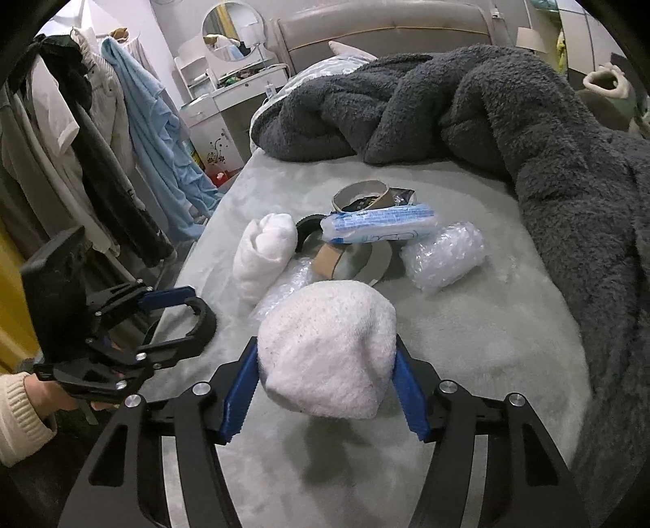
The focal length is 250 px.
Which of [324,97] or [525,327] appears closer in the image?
[525,327]

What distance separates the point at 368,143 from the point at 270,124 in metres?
0.22

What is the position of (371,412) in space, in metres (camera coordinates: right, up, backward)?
(0.020, -0.059, -0.093)

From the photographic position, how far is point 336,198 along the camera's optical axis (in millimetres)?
227

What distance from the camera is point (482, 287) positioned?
0.15m

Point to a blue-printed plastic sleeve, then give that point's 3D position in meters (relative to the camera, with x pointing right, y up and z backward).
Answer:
(377,227), at (0.032, 0.028, -0.148)

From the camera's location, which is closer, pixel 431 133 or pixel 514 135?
pixel 514 135

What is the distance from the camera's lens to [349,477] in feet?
0.33

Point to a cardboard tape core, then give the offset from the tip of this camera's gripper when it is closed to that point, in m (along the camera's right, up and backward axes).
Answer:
(361, 195), offset (0.035, 0.113, -0.105)

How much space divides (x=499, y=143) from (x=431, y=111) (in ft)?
0.33

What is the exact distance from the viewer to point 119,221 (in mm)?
520

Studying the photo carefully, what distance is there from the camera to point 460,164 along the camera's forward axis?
27.2 centimetres

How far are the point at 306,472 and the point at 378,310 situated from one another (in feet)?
0.33

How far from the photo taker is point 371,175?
0.979ft

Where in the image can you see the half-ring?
(199, 320)

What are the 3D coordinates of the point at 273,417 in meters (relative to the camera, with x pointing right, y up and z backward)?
(-0.032, -0.089, -0.134)

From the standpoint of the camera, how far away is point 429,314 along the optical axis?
0.15 m

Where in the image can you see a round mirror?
(233, 30)

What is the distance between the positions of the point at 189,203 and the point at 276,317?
1.35 metres

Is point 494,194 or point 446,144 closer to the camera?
point 494,194

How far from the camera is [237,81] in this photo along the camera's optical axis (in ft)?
3.98

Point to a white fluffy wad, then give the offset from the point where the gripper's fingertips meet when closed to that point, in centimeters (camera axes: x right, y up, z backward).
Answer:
(329,349), offset (0.1, 0.8, 3.7)
